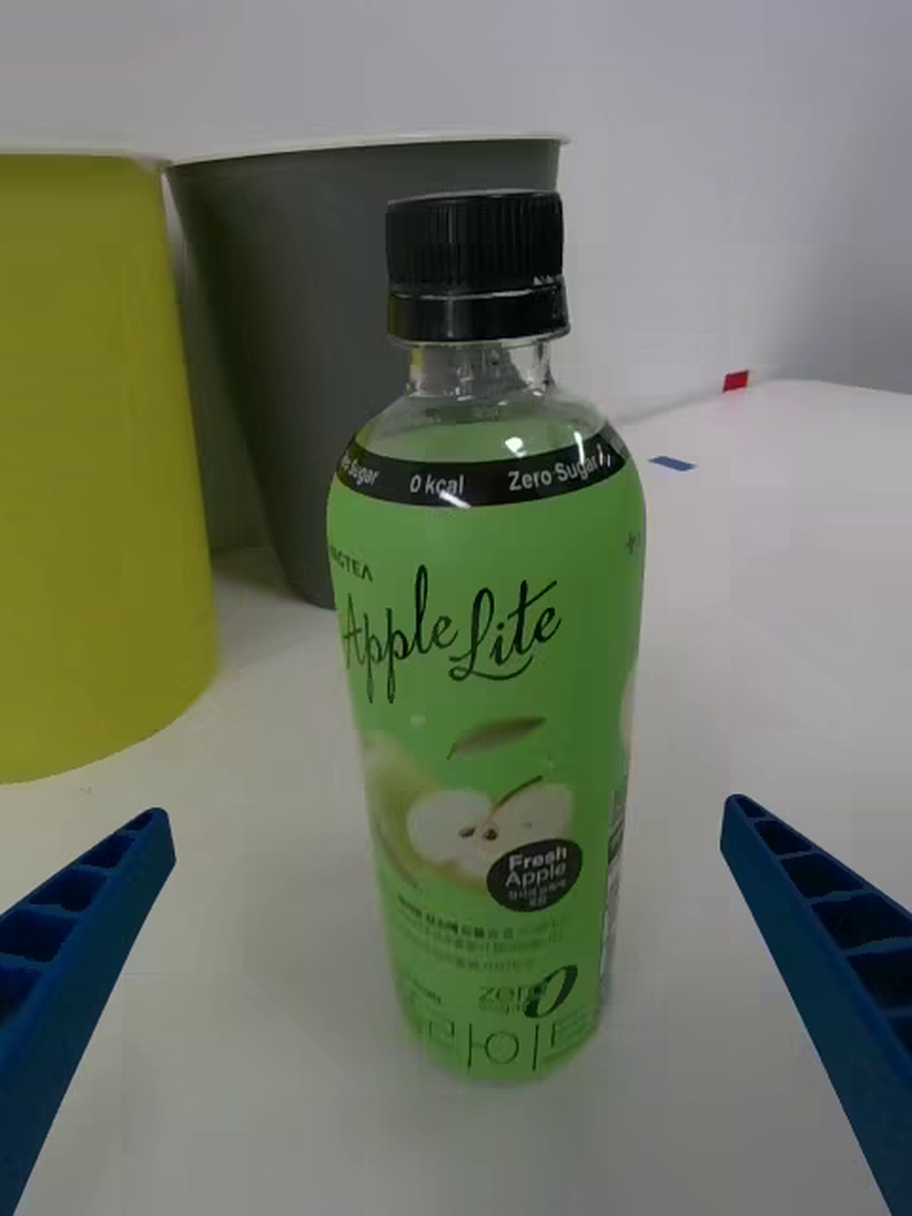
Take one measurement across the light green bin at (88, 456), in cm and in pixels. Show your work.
Physical size: about 23.4 cm
Opposite edges: (109, 156), (109, 755)
Size in the image = 755 - 156 = 599 px
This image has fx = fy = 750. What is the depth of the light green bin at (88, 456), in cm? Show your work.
Depth = focal length * physical size / size in the image = 750 * 23.4 / 599 = 29.3 cm
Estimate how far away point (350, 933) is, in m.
0.24
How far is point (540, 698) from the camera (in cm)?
13.4
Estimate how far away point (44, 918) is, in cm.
11.3
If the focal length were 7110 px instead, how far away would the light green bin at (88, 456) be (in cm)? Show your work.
Depth = focal length * physical size / size in the image = 7110 * 23.4 / 599 = 277.8 cm
